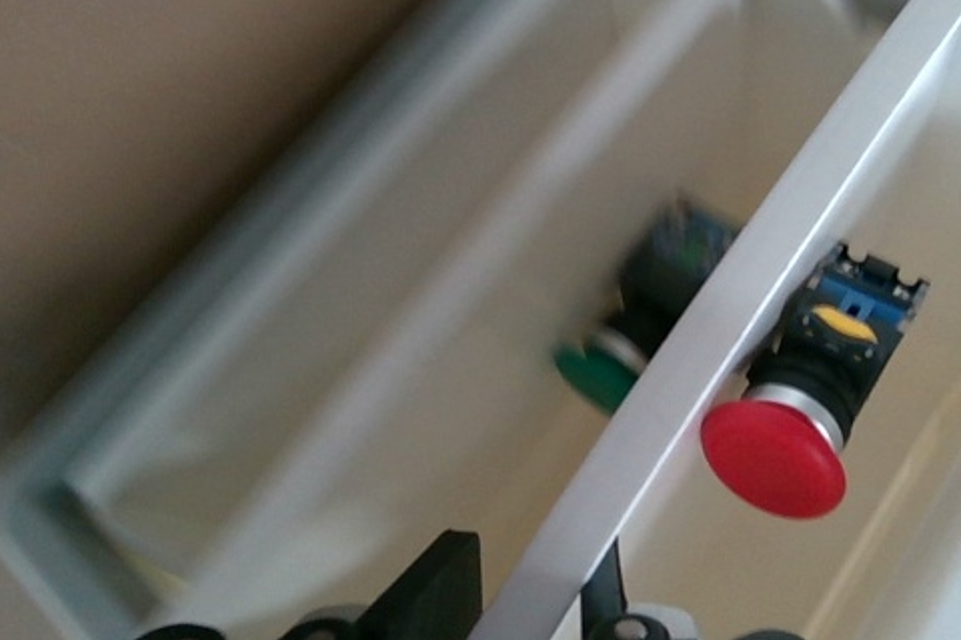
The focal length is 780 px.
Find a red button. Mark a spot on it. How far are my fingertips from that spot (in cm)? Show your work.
Where the fingertips would meet: at (522, 571), depth: about 16.4 cm
Red button: at (767, 451), depth: about 18.0 cm
Ahead = object depth - fingertip depth = 18.0 - 16.4 = 1.6 cm
Right of the fingertips: about 5.6 cm
Down from the fingertips: about -2.2 cm
Total distance = sqrt(ahead^2 + right^2 + down^2) = sqrt(1.6^2 + 5.6^2 + (-2.2)^2) = 6.2 cm
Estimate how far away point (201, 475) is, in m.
0.228
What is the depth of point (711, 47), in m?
0.232
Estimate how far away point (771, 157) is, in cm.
27.8
